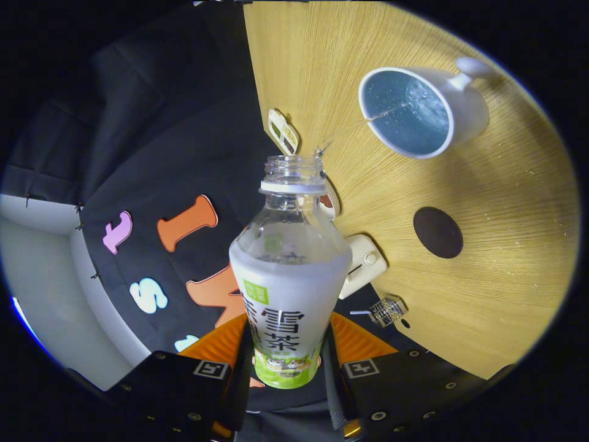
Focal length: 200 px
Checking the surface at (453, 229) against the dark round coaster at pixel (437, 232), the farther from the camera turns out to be the dark round coaster at pixel (437, 232).
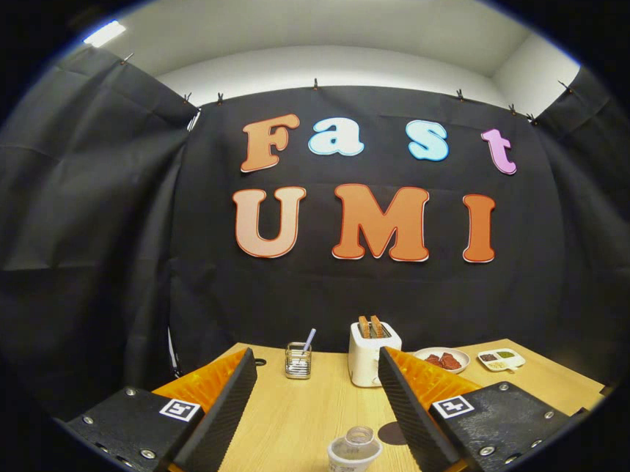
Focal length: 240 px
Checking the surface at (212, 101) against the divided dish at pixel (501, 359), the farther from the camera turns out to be the surface at (212, 101).
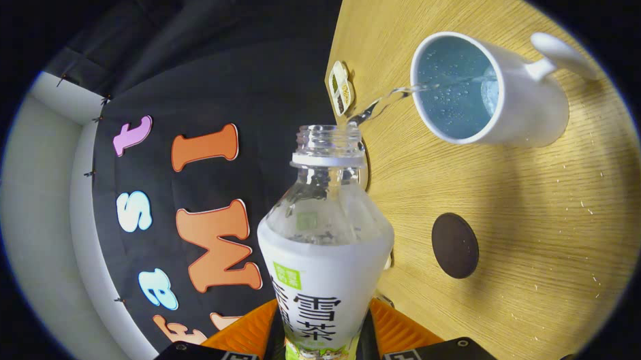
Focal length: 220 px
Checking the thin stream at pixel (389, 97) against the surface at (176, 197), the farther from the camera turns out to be the surface at (176, 197).
